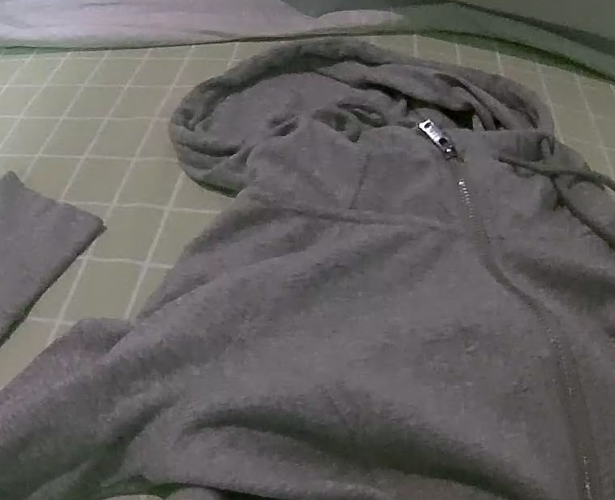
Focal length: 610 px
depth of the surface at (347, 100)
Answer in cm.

41.5cm

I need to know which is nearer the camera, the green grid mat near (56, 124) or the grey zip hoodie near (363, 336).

The grey zip hoodie

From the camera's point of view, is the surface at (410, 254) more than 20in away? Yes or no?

No

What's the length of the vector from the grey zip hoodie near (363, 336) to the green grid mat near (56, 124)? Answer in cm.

29.0cm

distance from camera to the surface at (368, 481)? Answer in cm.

22.9cm

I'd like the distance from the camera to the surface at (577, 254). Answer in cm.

32.6cm

